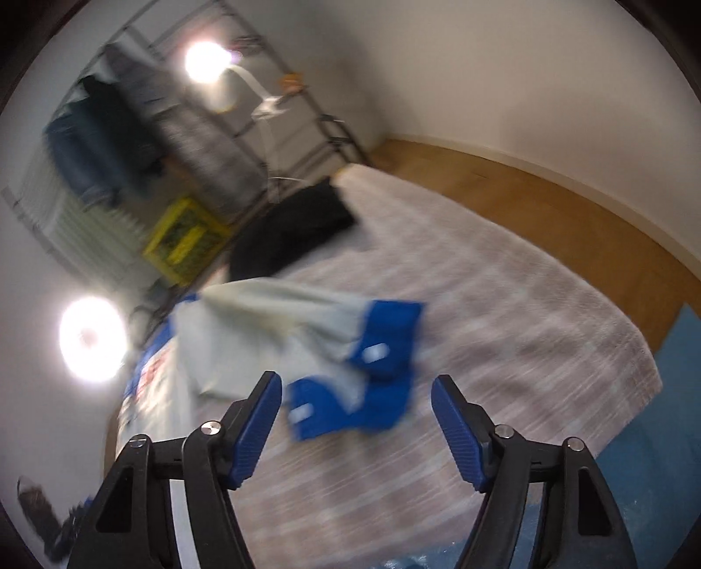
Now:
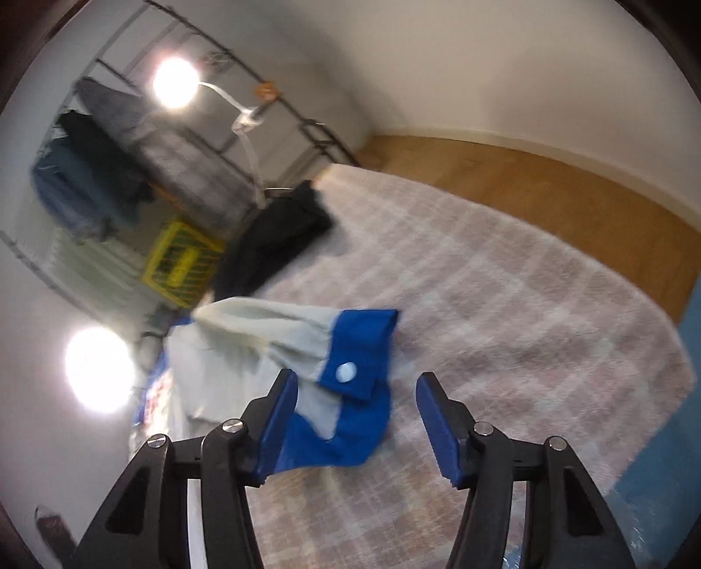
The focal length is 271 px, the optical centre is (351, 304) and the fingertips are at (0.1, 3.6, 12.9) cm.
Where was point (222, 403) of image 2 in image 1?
[235, 380]
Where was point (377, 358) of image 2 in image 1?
[402, 343]
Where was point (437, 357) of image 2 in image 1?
[453, 346]
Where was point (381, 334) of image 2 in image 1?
[408, 323]
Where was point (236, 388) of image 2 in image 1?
[253, 366]
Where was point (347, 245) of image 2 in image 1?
[370, 242]
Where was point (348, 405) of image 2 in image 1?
[374, 382]
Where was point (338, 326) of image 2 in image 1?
[369, 312]
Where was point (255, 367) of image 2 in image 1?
[276, 346]
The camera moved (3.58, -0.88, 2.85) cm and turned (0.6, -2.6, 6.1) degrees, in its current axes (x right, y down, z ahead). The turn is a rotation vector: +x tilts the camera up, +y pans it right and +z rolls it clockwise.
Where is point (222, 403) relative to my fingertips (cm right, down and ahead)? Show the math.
Match in image 1: (235, 380)
Lens distortion: too large to triangulate
Estimated depth ≈ 28.4 cm
Right of the camera ≈ -15.6 cm
Down from the camera ≈ 11.9 cm
From the fingertips = (right, down, depth) − fingertips = (-15.6, 11.9, 28.4) − (0.1, 3.6, 12.9) = (-15.7, 8.3, 15.5) cm
Between the fingers? no
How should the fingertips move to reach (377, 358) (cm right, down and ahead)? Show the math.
Match in image 1: (402, 343)
Lens distortion: small
Corrected for the turn = (402, 343) rotated by (-0.6, 2.6, -6.1) degrees = (419, 340)
Shift in x = 419 − 377 = 42 px
Pixels from centre = 419 − 351 = 68 px
Depth = (focal length × move right − pixels from centre × move ahead) / shift = (271 × 3.58 − 68 × 2.85) / 42 = (970.18 − 193.8) / 42 = 776.38 / 42 = 18.5 cm
Right of the camera = (x − centre x) × depth / focal length = (377 − 351) × 18.5 / 271 = 1.8 cm
Down from the camera = (y − centre y) × depth / focal length = (358 − 304) × 18.5 / 271 = 3.7 cm
From the fingertips = (right, down, depth) − fingertips = (1.8, 3.7, 18.5) − (0.1, 3.6, 12.9) = (1.7, 0.1, 5.6) cm
Between the fingers? no
